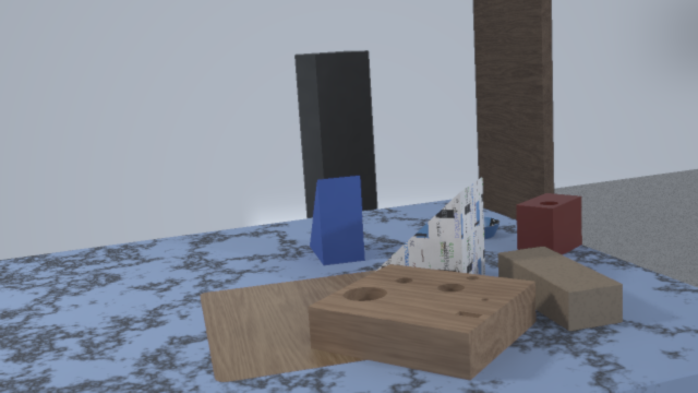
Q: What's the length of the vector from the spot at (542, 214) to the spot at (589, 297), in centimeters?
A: 23.9 cm
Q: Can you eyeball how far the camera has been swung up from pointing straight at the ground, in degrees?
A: 79 deg
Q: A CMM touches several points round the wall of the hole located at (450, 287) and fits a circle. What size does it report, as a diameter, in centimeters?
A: 2.6 cm
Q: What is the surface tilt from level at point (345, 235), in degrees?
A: 90 deg
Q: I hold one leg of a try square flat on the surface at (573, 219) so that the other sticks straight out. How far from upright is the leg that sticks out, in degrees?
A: 90 deg
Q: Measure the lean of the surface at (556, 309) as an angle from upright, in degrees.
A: 0 deg
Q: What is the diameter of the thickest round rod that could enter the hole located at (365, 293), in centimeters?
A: 4.2 cm
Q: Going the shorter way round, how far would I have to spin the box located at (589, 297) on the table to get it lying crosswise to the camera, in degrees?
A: 75 deg
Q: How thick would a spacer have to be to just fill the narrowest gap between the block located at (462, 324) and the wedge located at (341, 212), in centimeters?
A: 16.4 cm
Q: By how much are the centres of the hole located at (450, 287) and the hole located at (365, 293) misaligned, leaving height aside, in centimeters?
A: 8.1 cm
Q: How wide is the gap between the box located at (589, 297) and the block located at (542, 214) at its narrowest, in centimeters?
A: 8.0 cm
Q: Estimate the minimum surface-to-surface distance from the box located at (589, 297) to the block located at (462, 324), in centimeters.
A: 1.6 cm
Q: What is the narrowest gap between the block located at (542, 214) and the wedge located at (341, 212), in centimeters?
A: 19.1 cm
